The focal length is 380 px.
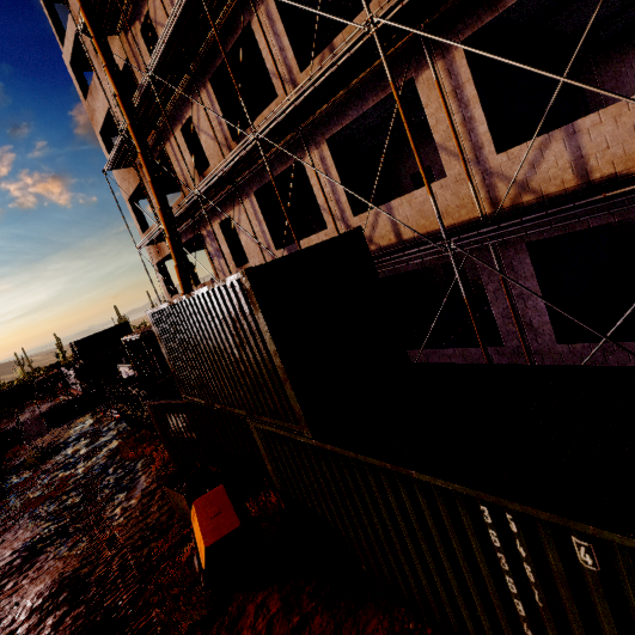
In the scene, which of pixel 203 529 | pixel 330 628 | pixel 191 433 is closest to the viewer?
pixel 330 628

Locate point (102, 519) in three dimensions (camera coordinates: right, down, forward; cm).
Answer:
(-647, 601, 1181)

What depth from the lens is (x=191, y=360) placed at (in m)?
8.79

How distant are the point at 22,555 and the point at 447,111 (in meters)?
15.8

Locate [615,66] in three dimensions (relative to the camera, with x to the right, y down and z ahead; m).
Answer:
(11.25, -9.54, 14.05)

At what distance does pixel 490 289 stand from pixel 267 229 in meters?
7.86

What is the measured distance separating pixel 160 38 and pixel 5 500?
62.9 ft

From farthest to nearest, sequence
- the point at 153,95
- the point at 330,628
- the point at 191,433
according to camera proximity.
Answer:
the point at 153,95
the point at 191,433
the point at 330,628

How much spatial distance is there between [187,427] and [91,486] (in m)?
6.85

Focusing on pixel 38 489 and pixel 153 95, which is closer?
pixel 153 95

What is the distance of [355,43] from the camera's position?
21.8 ft

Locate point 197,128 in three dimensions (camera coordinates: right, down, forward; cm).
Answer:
(-454, -720, 1397)

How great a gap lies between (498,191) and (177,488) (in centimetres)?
1035

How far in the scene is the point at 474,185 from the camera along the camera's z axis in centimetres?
758

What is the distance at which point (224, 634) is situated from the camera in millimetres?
6465

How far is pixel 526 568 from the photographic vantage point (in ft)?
11.6

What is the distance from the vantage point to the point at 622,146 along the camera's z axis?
235 inches

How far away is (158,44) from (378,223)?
847 centimetres

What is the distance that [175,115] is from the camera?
14.7m

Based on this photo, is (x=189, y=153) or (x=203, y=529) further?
(x=189, y=153)

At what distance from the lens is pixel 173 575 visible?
26.0ft

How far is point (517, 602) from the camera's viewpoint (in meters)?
3.78
